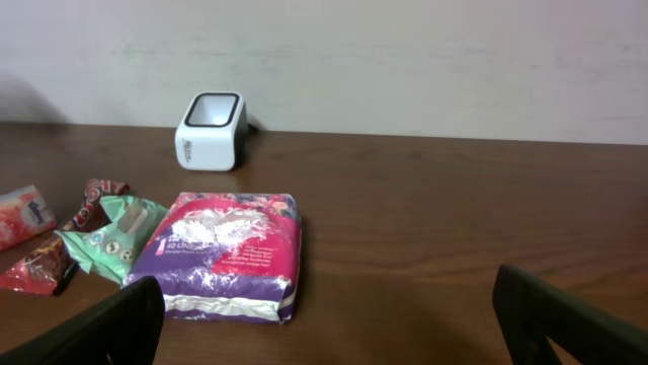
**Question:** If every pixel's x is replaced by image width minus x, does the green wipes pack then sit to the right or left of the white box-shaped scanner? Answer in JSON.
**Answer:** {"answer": "right"}

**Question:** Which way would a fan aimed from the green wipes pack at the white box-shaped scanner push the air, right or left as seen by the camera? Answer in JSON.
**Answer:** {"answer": "right"}

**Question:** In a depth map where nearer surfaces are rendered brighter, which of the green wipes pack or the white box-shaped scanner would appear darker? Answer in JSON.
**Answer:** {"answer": "the white box-shaped scanner"}

